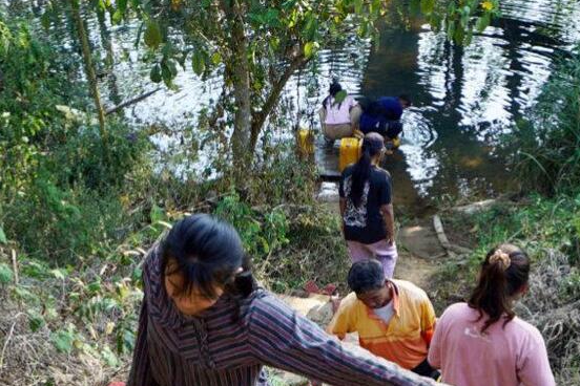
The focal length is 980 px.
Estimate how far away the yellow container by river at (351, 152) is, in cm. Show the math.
Opposite edges: (346, 137), (342, 172)
Physical span ≈ 30.5 cm
Span in pixels = √((346 − 342)² + (172 − 137)²) = 35 px
Depth = focal length × physical span ÷ span in pixels = 980 × 30.5 ÷ 35 = 854.0 cm
